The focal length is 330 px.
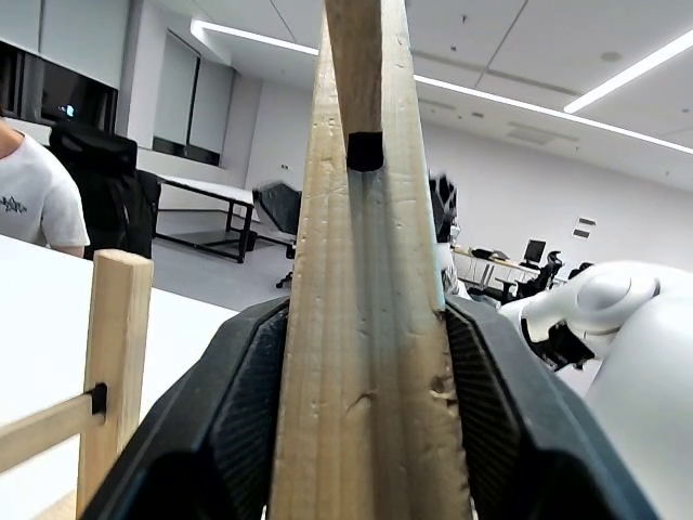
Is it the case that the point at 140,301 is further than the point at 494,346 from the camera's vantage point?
Yes

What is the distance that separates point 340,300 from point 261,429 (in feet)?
0.111

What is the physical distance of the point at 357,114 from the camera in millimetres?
89

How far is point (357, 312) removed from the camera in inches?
3.22

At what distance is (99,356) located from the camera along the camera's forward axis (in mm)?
172

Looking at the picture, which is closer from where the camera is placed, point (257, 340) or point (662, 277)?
point (257, 340)

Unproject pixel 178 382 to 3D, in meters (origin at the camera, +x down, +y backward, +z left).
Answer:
(0.019, -0.060, 0.033)

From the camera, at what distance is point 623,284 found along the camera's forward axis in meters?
0.281

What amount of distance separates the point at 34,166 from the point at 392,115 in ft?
3.810

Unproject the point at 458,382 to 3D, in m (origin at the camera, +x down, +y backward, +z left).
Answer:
(0.023, -0.073, -0.023)

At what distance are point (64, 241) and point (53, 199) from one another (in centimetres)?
11.3

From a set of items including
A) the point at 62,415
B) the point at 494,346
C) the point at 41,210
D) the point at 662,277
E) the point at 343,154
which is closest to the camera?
the point at 494,346

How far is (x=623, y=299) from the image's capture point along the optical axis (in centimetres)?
27.5

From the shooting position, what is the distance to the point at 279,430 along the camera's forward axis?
71mm

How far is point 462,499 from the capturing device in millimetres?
65

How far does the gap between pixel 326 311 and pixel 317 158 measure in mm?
52

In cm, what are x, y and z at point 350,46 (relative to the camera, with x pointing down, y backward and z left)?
(-5.3, -7.4, 0.1)

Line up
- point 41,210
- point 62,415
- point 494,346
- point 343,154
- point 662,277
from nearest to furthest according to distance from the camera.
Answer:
point 494,346 → point 343,154 → point 62,415 → point 662,277 → point 41,210

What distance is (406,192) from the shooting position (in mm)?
98

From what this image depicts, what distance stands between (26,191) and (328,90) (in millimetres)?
1134

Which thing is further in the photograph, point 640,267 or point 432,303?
point 640,267

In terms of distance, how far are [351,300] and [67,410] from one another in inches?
6.65

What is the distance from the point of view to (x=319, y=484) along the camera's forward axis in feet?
0.220
